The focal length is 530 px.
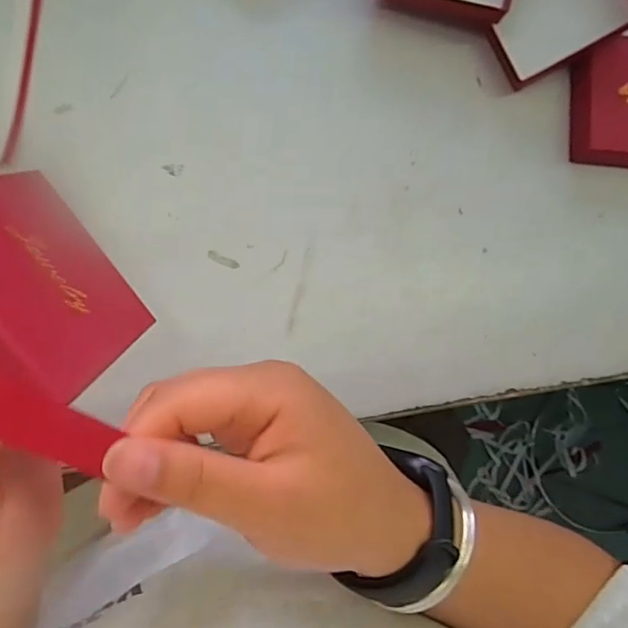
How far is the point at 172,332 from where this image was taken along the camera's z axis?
1.137ft

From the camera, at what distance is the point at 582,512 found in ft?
3.929

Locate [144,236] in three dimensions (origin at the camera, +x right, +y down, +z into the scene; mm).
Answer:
(-113, -51, 346)

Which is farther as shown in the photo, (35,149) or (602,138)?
(602,138)

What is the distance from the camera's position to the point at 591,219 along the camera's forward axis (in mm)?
408

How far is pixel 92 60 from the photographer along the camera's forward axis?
351 mm

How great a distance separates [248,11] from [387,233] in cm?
18.3

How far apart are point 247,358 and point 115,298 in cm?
13.4

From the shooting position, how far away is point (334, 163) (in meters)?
0.374

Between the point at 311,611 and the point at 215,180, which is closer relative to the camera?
the point at 311,611

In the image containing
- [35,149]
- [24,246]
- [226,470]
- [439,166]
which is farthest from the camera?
[439,166]

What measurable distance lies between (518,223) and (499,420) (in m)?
0.882

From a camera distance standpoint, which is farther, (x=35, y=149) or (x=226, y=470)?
(x=35, y=149)

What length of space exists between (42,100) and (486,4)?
1.006 feet

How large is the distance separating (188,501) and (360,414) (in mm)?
225

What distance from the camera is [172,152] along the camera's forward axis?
35.8 centimetres

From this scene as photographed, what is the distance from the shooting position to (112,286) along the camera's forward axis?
0.774 feet

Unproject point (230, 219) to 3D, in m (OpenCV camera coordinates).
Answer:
(-0.059, -0.065, 0.362)

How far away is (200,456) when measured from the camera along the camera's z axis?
0.158 metres

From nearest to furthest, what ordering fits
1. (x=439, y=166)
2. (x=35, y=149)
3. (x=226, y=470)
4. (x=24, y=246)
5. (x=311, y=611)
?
(x=226, y=470)
(x=24, y=246)
(x=311, y=611)
(x=35, y=149)
(x=439, y=166)

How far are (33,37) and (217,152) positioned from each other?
0.143 meters

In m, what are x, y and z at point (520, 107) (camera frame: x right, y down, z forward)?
(0.152, -0.153, 0.400)

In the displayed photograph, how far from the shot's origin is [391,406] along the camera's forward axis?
371mm
